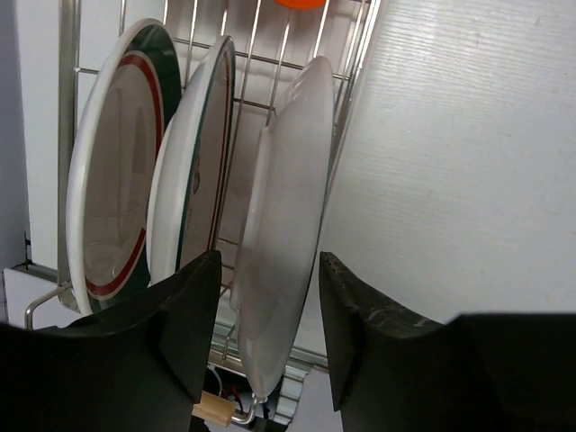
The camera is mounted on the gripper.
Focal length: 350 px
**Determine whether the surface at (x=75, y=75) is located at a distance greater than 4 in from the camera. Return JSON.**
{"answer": true}

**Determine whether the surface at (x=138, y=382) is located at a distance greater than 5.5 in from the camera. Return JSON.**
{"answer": false}

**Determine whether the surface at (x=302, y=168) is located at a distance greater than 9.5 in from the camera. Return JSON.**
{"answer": false}

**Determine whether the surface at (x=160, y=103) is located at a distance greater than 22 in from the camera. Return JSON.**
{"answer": false}

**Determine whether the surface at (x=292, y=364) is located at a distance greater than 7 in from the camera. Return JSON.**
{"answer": true}

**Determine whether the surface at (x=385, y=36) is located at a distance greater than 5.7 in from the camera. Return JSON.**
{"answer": true}

